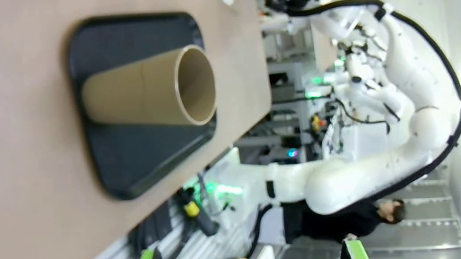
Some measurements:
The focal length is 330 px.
I need the width of the tan cup at (166,88). Give it in millimetres. 72
What's nearer the camera in this picture, the black tray at (134,155) or the tan cup at (166,88)? tan cup
